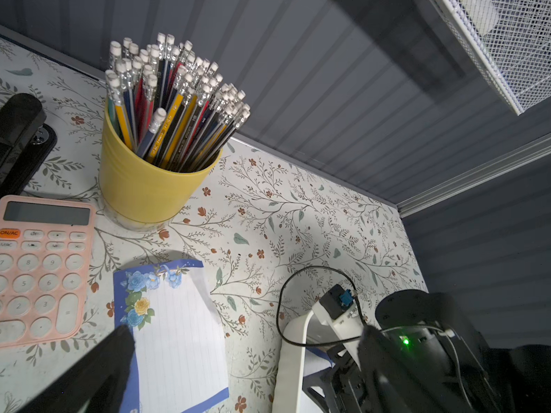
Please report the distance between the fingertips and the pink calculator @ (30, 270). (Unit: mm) 258mm
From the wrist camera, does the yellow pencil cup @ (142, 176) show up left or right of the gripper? left
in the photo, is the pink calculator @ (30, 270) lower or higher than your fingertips higher
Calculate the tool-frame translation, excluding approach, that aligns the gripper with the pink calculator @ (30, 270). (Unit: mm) left 216mm / down 75mm
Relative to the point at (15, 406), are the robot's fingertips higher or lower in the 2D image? higher
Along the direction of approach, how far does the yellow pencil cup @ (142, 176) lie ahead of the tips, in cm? 13.4cm
